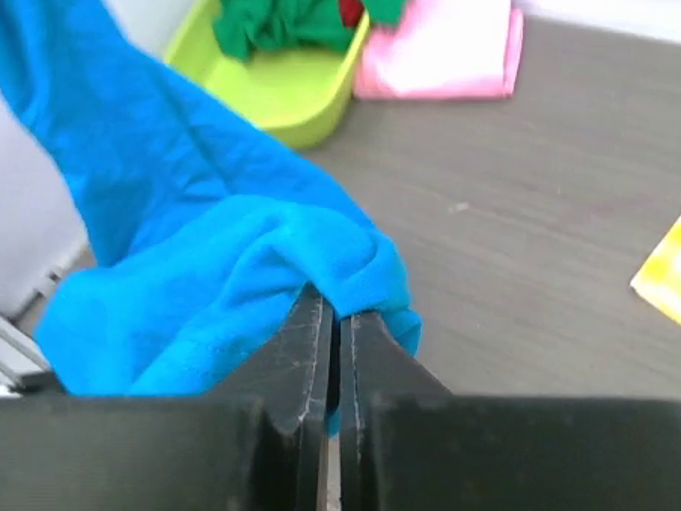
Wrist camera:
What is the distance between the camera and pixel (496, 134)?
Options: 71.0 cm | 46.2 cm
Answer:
71.0 cm
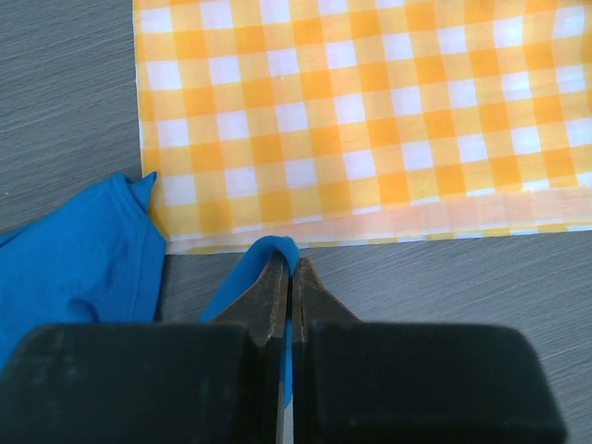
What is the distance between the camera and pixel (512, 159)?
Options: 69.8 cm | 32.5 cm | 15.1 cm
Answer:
32.5 cm
